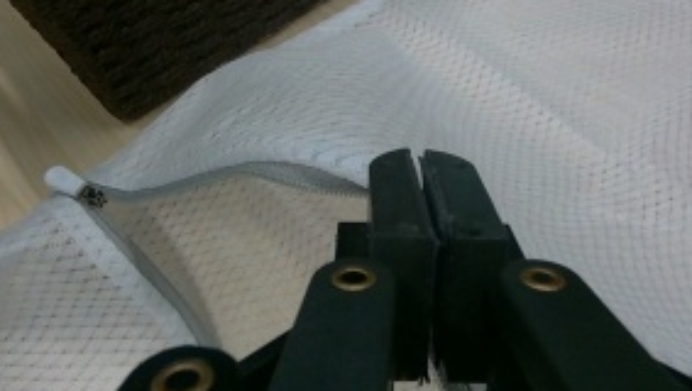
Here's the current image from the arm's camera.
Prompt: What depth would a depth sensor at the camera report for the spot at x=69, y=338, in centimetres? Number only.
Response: 23.9

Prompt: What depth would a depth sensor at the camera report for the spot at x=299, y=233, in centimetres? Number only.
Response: 26.2

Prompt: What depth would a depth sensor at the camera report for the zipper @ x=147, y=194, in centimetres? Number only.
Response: 27.6

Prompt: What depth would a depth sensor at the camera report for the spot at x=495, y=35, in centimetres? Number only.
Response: 32.6

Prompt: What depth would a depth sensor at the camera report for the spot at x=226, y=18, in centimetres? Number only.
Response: 31.4

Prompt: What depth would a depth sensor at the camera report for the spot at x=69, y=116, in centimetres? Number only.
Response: 32.6

